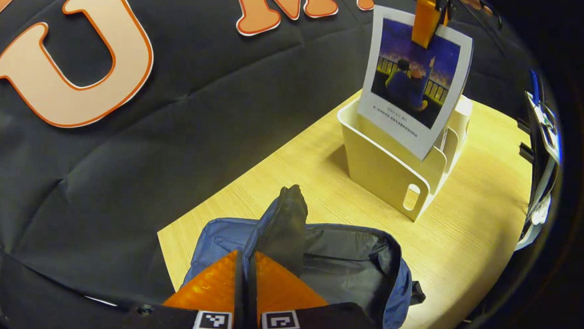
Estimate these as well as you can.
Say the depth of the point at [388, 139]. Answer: 462 mm
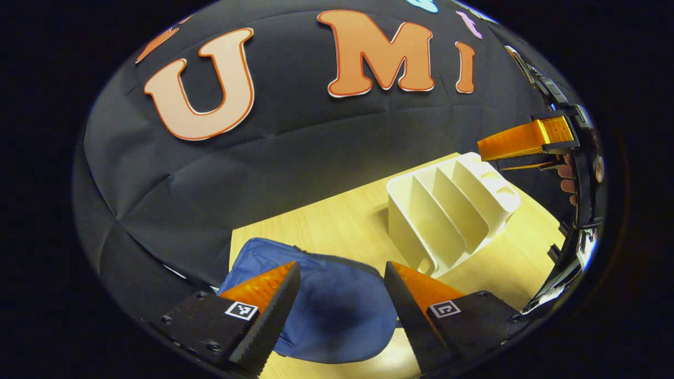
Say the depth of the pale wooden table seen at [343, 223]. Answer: 548 mm
